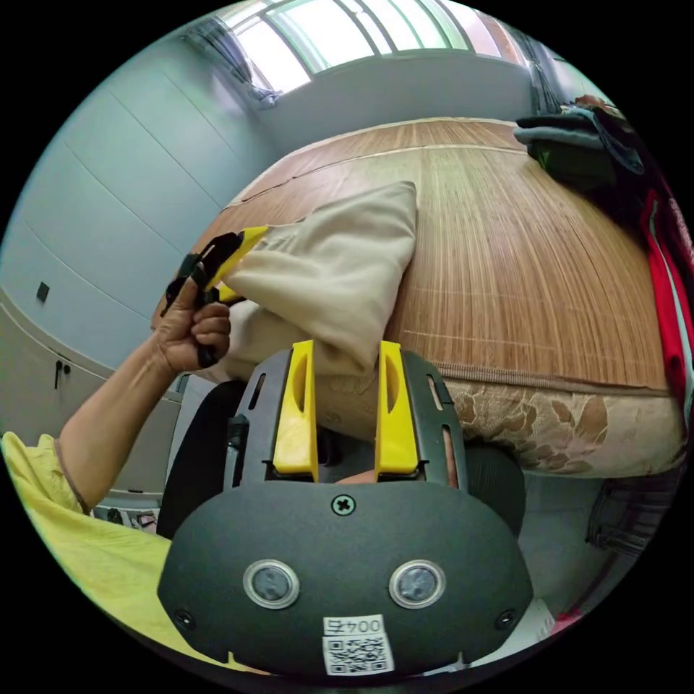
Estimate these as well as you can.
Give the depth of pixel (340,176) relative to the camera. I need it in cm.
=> 50.8
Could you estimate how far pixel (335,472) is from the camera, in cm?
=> 73.0
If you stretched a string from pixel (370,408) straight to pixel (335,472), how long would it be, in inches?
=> 25.7
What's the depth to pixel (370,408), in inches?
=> 9.3
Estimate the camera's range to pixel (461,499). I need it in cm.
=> 4.3
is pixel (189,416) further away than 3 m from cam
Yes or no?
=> no
